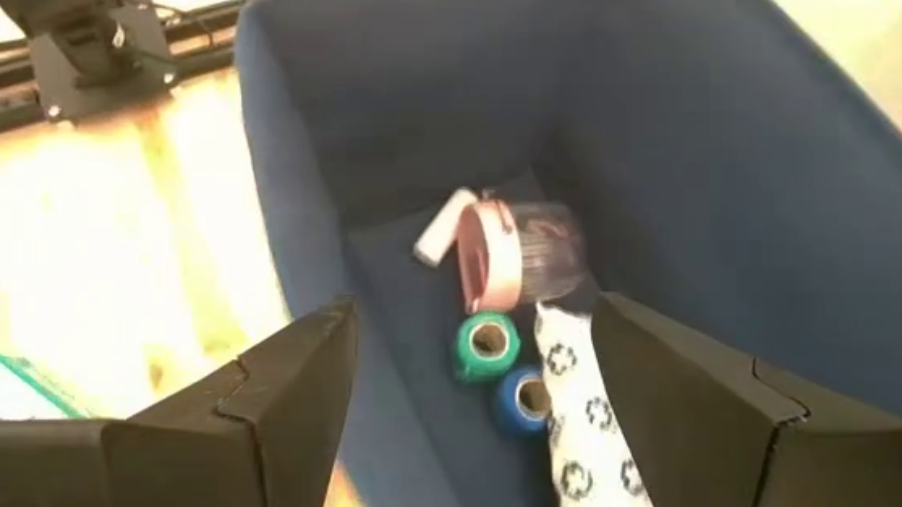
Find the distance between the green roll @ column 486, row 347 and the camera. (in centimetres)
41.4 cm

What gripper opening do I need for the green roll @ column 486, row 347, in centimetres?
4.8 cm

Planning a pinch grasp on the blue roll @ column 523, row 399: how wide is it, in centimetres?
3.9 cm

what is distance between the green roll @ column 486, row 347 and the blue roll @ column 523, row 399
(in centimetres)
4.7 cm

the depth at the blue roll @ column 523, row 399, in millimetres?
393 mm

